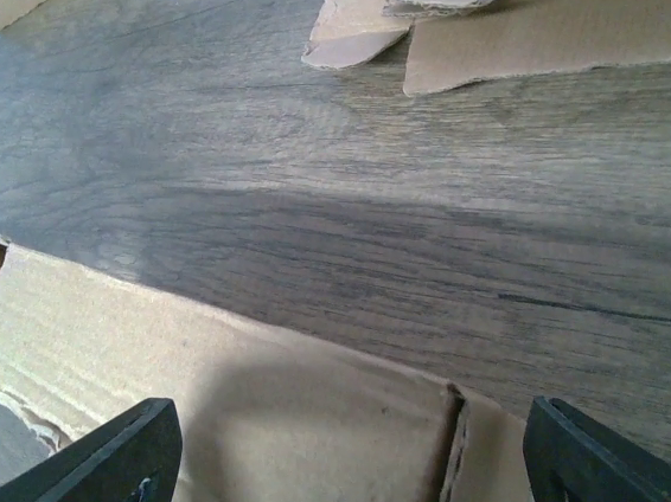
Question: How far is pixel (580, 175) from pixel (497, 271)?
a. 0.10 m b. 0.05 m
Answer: b.

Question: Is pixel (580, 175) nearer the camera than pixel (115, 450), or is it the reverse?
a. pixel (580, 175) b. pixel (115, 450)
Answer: b.

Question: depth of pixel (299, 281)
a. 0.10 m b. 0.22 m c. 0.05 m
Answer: b.

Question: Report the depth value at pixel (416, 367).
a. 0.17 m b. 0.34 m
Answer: a.

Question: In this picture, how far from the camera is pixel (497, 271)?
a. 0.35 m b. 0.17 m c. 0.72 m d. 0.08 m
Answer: b.

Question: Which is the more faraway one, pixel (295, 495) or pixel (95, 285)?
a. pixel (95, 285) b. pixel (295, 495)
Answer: a.

